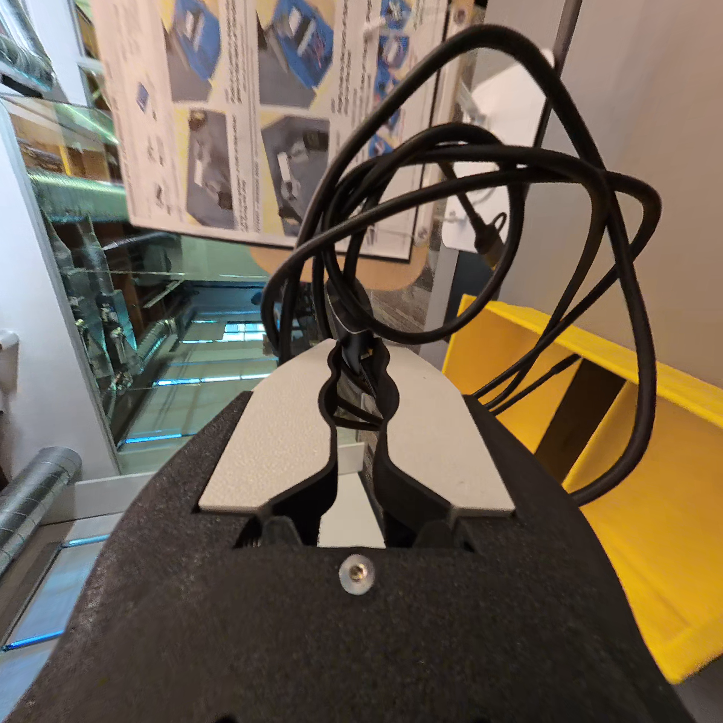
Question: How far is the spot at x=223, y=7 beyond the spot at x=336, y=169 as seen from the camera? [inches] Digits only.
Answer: 8.5

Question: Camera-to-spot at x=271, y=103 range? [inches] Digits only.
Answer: 13.2

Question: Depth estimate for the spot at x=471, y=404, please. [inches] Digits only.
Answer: 3.6

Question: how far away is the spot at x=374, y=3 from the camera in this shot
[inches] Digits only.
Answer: 11.7

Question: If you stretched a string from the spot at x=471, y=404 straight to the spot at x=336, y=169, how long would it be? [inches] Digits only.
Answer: 3.2

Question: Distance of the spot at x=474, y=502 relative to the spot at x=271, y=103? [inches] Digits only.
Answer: 17.1

